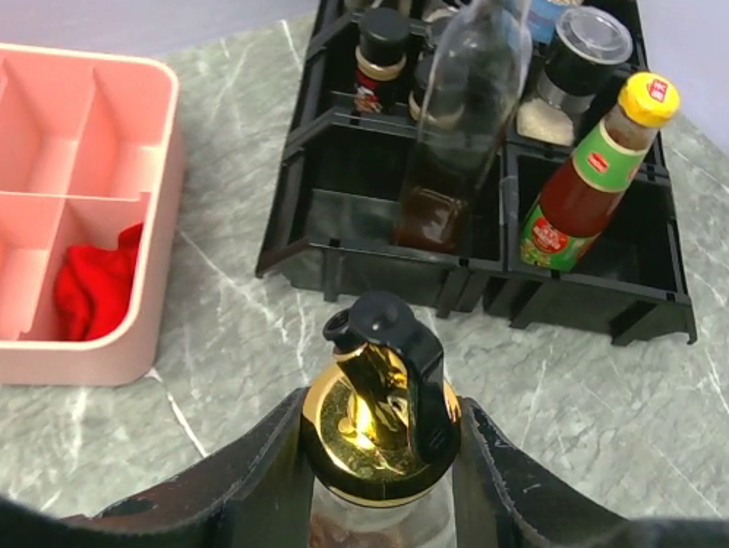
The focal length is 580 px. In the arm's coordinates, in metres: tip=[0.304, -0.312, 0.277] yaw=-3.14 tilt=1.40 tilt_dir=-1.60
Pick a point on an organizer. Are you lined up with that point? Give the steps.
Organizer: pixel (78, 163)
Spot straight below the gripper: (389, 407)
Gap right in the picture ≈ -0.200 m
Gap up in the picture ≈ 0.239 m
Picture right, in the arm's axes = (cos(yaw), sin(yaw)) = (cos(-3.14), sin(-3.14)) = (-1.000, -0.002)
Picture up, in the arm's axes = (-sin(yaw), cos(yaw)) = (0.002, -1.000)
Move = gap right × picture right + gap up × picture up = -0.200 × (-1.000, -0.002) + 0.239 × (0.002, -1.000) = (0.200, -0.239) m
Target = tip + move = (0.304, -0.312) + (0.200, -0.239) = (0.504, -0.551) m
Distance to move = √(0.200² + (-0.239)²) = 0.312 m
Lined up (within 0.02 m)? 0.312 ≥ 0.02, so no
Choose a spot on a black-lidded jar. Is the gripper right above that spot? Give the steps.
Black-lidded jar: pixel (379, 57)
Spot straight below the gripper: (389, 407)
Gap right in the picture ≈ 0.002 m
Gap up in the picture ≈ 0.359 m
Picture right, in the arm's axes = (cos(yaw), sin(yaw)) = (cos(-3.14), sin(-3.14)) = (-1.000, -0.002)
Picture up, in the arm's axes = (-sin(yaw), cos(yaw)) = (0.002, -1.000)
Move = gap right × picture right + gap up × picture up = 0.002 × (-1.000, -0.002) + 0.359 × (0.002, -1.000) = (-0.001, -0.359) m
Target = tip + move = (0.304, -0.312) + (-0.001, -0.359) = (0.303, -0.671) m
Distance to move = √((-0.001)² + (-0.359)²) = 0.359 m
Lined up (within 0.02 m)? 0.359 ≥ 0.02, so no
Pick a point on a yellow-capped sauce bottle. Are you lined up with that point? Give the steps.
Yellow-capped sauce bottle: pixel (571, 211)
Spot straight below the gripper: (389, 407)
Gap right in the picture ≈ 0.139 m
Gap up in the picture ≈ 0.212 m
Picture right, in the arm's axes = (cos(yaw), sin(yaw)) = (cos(-3.14), sin(-3.14)) = (-1.000, -0.002)
Picture up, in the arm's axes = (-sin(yaw), cos(yaw)) = (0.002, -1.000)
Move = gap right × picture right + gap up × picture up = 0.139 × (-1.000, -0.002) + 0.212 × (0.002, -1.000) = (-0.139, -0.212) m
Target = tip + move = (0.304, -0.312) + (-0.139, -0.212) = (0.165, -0.524) m
Distance to move = √((-0.139)² + (-0.212)²) = 0.254 m
Lined up (within 0.02 m)? 0.254 ≥ 0.02, so no
